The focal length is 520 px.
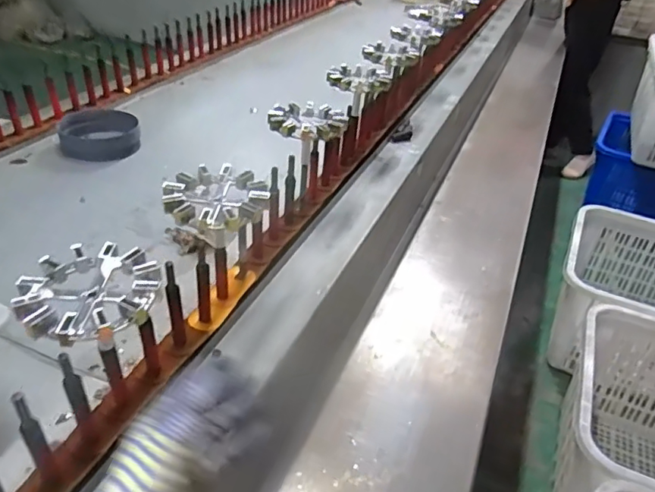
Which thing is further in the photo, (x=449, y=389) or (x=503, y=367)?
(x=503, y=367)

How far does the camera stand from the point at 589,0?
2319 millimetres

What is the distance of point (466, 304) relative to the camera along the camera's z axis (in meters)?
1.049

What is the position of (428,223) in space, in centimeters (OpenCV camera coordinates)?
(24.7, -5.3, 127.3)

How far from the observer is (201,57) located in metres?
1.568

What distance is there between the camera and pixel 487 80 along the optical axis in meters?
2.037

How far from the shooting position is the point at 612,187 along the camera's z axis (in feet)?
7.635

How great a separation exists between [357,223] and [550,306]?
1.286 m

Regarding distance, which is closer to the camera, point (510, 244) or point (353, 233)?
point (353, 233)

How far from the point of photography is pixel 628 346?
58.87 inches

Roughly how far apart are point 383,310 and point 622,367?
935mm

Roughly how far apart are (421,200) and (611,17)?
5.423 ft

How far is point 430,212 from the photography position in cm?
131.4

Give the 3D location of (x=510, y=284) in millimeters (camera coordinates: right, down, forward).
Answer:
(389, 83, 1105)

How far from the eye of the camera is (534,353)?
1.804 meters

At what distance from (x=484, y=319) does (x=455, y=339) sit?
3.54 inches

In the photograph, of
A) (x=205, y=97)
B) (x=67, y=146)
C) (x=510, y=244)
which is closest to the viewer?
(x=67, y=146)

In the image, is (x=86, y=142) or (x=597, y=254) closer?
(x=86, y=142)

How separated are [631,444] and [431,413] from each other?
103.9cm

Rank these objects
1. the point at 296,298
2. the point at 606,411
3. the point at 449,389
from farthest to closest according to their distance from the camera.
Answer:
1. the point at 606,411
2. the point at 449,389
3. the point at 296,298

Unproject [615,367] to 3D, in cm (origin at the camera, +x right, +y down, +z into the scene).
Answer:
(84.9, 35.7, 152.5)

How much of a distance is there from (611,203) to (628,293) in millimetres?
594

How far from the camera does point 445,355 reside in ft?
3.075
